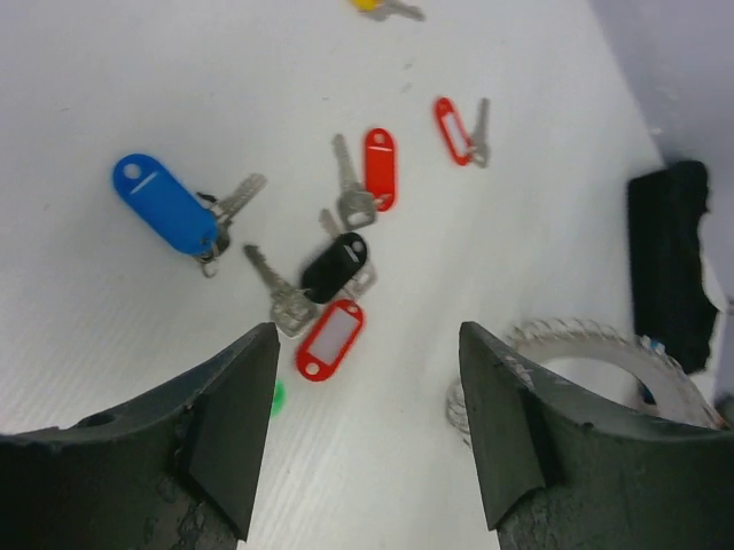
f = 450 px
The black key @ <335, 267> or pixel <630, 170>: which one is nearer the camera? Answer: The black key @ <335, 267>
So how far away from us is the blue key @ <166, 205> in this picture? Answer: 0.18 metres
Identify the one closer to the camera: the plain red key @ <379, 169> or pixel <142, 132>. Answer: Pixel <142, 132>
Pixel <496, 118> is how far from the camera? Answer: 0.34 metres
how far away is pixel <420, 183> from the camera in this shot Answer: 0.29 metres
